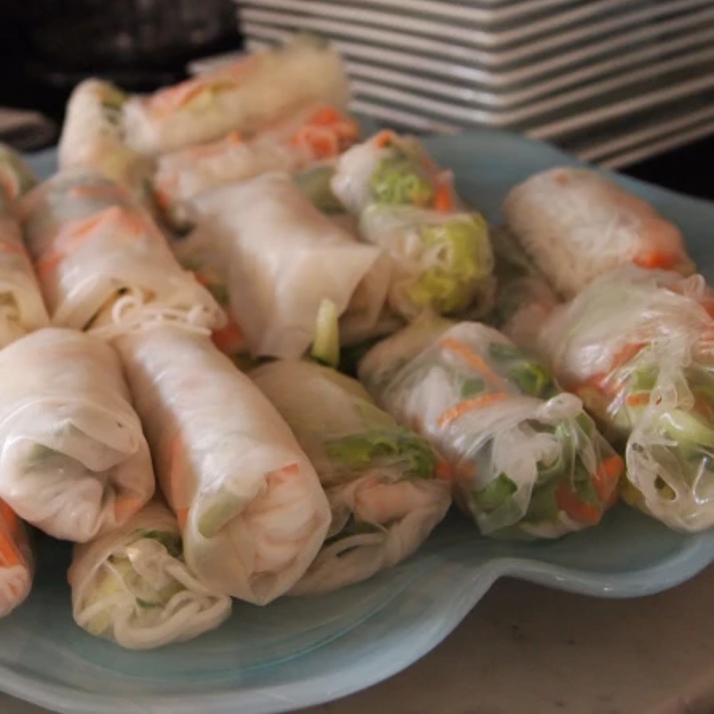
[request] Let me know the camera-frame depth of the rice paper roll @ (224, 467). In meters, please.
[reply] 0.474 m
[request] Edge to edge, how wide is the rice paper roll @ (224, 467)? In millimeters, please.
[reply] 38 mm
